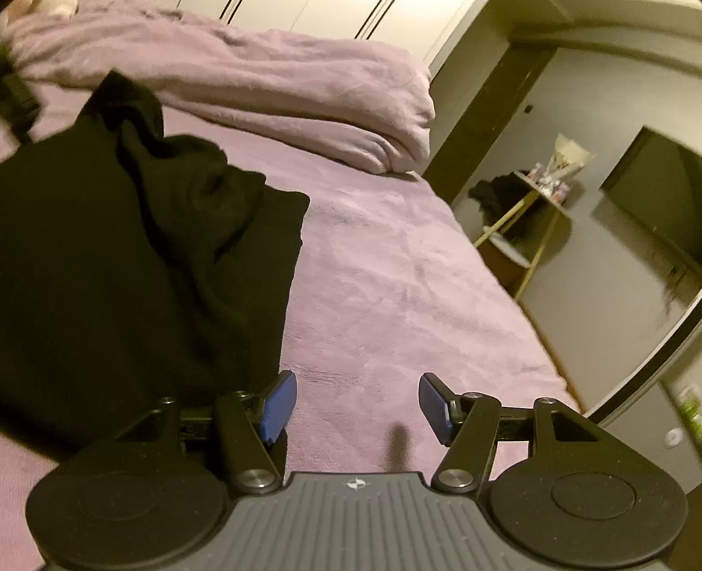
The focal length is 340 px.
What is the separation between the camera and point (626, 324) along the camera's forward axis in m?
1.288

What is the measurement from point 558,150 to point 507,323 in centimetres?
192.5

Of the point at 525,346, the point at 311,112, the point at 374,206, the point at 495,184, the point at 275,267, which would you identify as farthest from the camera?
the point at 495,184

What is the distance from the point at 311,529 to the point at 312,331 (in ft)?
0.524

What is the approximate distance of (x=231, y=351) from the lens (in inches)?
5.65

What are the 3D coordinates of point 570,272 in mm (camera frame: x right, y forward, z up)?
(1323, 1725, 94)

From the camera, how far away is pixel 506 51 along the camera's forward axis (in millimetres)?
2945

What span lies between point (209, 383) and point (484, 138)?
345.7 centimetres

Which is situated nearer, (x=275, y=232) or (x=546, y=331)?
(x=275, y=232)

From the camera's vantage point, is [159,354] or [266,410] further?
[159,354]

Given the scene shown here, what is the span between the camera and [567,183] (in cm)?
166.5

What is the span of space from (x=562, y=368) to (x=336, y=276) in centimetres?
183.2

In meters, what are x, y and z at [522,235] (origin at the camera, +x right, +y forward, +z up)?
(1.172, 2.077, 0.352)

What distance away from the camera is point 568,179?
1639mm

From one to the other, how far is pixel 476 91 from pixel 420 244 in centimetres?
387.1

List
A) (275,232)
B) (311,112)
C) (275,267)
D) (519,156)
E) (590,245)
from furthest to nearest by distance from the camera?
(519,156) > (590,245) > (311,112) > (275,232) > (275,267)

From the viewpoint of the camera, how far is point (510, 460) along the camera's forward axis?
18.0 centimetres

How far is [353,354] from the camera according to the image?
7.99 inches

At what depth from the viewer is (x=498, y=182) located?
2.112 m

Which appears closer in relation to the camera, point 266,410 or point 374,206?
point 266,410

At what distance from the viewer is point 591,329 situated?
58.23 inches

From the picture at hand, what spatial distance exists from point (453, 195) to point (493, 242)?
1.375 meters

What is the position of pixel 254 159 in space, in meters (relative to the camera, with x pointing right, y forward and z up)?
(-0.119, 0.386, 0.157)
